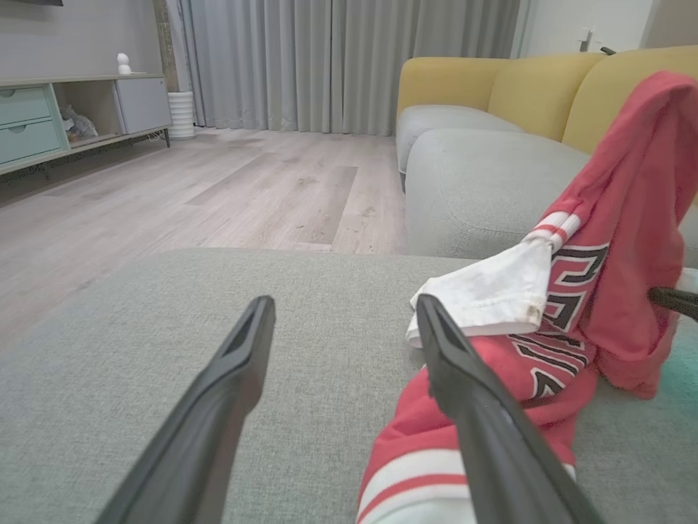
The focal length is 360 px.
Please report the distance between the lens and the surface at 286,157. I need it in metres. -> 2.448 meters
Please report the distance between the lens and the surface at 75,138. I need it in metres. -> 1.976 meters
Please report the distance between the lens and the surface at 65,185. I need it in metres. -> 1.766 meters
